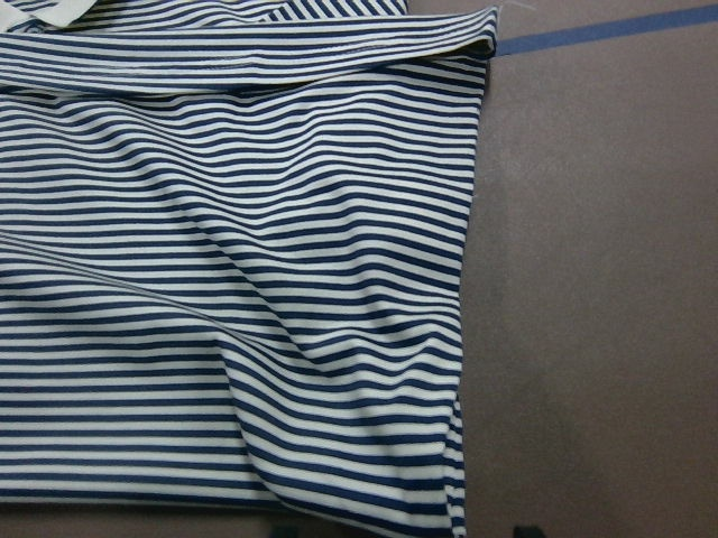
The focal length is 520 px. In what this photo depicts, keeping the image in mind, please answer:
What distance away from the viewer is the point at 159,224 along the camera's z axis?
0.809ft

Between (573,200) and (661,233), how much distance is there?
0.037m

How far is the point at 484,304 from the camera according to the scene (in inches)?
8.41

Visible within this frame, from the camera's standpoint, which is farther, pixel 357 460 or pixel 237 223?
pixel 237 223

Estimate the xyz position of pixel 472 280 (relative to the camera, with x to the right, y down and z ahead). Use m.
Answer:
(0.047, 0.006, 0.219)

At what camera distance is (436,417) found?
184 mm

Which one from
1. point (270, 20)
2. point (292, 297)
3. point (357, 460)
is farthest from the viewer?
point (270, 20)

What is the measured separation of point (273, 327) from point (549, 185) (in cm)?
13.6

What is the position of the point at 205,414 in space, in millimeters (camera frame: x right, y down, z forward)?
(-63, 60, 212)

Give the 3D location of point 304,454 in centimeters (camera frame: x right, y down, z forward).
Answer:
(-2.1, 6.9, 19.2)

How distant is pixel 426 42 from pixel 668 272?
15.2cm

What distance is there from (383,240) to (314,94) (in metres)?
0.091

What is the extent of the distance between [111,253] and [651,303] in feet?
0.771

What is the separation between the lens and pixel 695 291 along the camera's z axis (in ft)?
0.659

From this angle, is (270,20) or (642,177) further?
(270,20)

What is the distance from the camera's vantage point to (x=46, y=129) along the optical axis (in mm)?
282

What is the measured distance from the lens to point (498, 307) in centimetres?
21.2

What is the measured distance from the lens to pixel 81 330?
8.99 inches

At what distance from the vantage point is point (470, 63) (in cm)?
25.6

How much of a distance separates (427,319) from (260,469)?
0.276ft

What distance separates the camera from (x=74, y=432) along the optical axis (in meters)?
0.216

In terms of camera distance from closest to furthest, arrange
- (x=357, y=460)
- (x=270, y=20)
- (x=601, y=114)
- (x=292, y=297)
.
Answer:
(x=357, y=460) < (x=292, y=297) < (x=601, y=114) < (x=270, y=20)

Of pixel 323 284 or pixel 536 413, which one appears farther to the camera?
pixel 323 284
